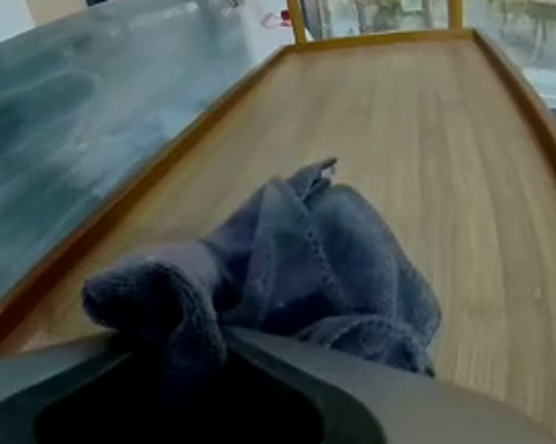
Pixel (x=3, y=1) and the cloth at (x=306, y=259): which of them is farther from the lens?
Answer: The more distant is pixel (x=3, y=1).
